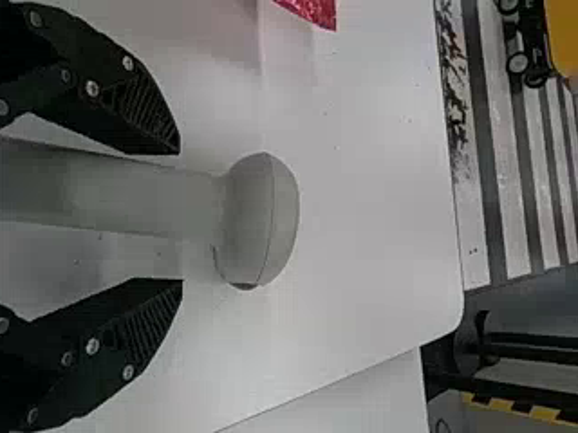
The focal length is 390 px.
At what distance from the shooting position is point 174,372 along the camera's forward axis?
214 mm

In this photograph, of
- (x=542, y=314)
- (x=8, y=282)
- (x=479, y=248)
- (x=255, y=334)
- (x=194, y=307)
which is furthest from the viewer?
(x=542, y=314)

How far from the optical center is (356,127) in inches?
13.83

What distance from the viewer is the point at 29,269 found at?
0.580 ft

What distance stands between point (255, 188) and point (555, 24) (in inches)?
148.28

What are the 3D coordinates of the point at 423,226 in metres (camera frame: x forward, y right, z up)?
(0.414, 0.145, -0.011)

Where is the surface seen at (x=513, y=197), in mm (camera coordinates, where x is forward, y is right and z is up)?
(2901, 1724, 146)

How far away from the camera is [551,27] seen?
2948mm

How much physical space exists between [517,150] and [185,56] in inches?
137.08

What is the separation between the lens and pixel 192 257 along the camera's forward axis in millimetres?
229

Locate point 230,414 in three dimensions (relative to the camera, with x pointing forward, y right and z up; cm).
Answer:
(23.4, -3.4, -11.7)

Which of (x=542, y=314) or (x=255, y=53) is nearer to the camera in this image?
(x=255, y=53)

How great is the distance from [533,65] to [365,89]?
3.478 m

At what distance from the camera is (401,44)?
1.407 feet

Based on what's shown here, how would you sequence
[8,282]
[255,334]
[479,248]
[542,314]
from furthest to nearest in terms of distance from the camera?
1. [542,314]
2. [479,248]
3. [255,334]
4. [8,282]

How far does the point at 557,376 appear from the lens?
1.857 meters

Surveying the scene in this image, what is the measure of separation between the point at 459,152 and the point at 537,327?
5.634 ft

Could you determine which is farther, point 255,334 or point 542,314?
point 542,314

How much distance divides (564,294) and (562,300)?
0.085m

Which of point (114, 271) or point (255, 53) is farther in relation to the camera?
point (255, 53)

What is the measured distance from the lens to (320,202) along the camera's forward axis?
30.7 cm

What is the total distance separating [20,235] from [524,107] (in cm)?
401.8

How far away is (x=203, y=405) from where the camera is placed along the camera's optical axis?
22.3 centimetres
